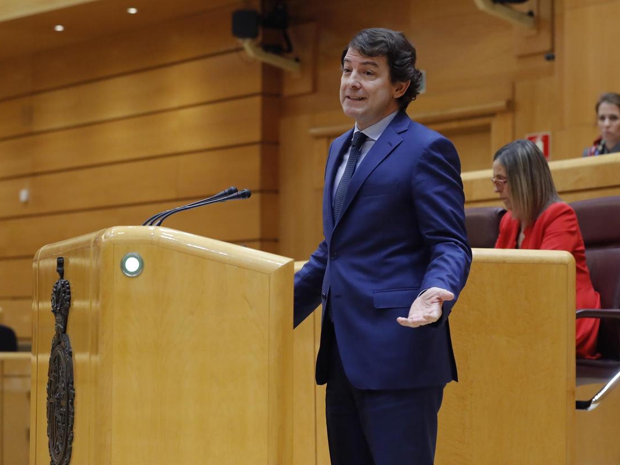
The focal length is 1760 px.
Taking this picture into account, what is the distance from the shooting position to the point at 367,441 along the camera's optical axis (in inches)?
131

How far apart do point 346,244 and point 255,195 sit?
9775 millimetres

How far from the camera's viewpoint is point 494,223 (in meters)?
6.24

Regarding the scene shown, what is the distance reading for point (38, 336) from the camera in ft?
14.3

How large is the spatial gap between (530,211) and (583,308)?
395 millimetres

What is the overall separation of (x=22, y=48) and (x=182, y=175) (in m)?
2.77

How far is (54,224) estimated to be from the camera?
15413 millimetres

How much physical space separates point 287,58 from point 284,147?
0.72 metres

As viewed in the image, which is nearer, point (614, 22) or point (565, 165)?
point (565, 165)

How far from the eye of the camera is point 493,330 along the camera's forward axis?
449 cm

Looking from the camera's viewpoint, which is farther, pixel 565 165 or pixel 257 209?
pixel 257 209

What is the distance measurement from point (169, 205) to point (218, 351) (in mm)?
10680

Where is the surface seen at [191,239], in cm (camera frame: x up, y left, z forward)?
(-1, 22, 332)

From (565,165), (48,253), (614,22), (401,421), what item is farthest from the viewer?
(614,22)

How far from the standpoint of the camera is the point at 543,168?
576 cm

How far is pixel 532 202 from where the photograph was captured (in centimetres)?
574

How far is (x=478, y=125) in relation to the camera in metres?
11.2

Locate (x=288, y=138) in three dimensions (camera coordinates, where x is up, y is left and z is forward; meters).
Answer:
(0.70, 0.16, 13.20)

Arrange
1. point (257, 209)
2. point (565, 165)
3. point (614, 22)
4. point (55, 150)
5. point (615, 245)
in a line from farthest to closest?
1. point (55, 150)
2. point (257, 209)
3. point (614, 22)
4. point (565, 165)
5. point (615, 245)

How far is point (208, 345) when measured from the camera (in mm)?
3286

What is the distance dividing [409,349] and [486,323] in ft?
4.53

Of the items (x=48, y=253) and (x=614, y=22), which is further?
(x=614, y=22)

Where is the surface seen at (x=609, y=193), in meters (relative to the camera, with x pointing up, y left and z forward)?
(0.14, -1.11, 6.52)
